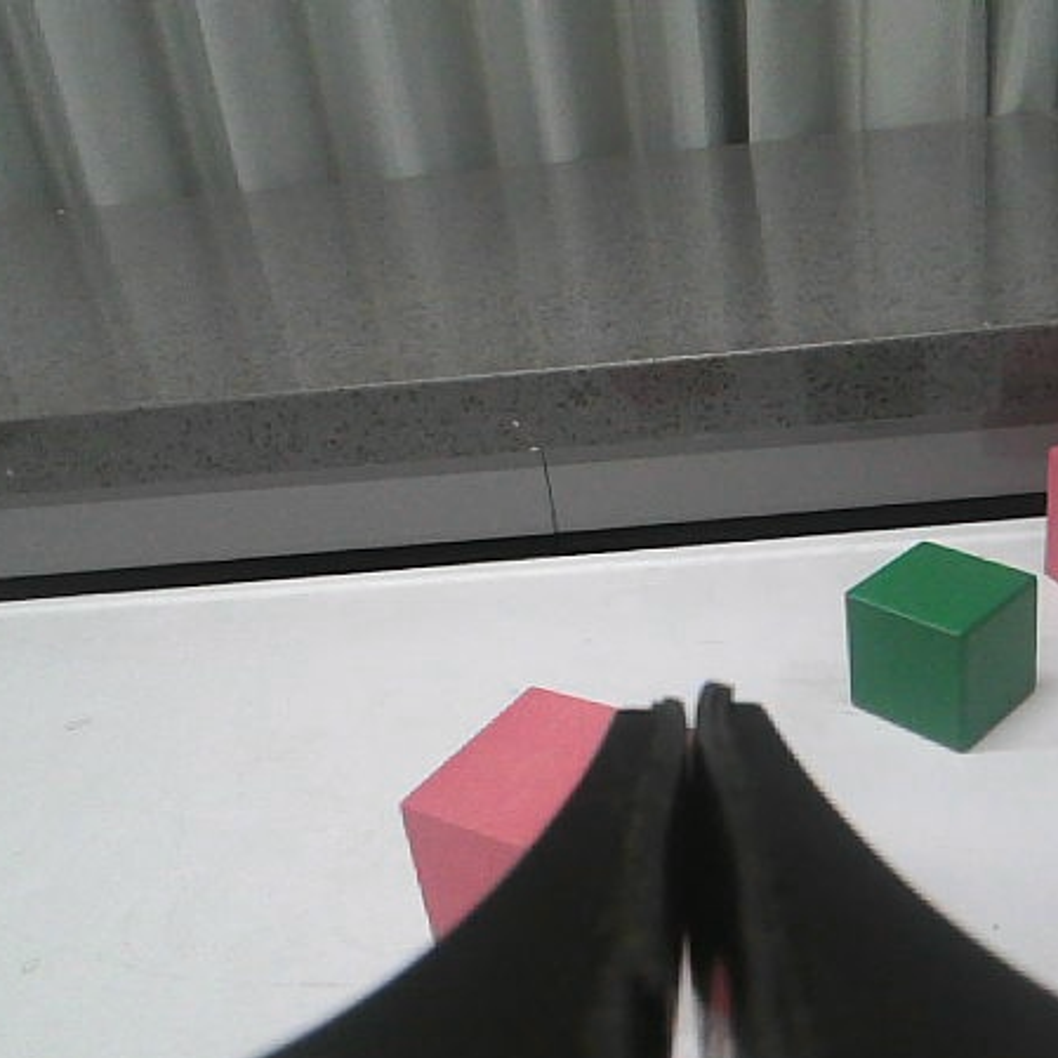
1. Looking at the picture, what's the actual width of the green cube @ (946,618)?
66 millimeters.
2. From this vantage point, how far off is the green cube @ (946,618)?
389 millimeters.
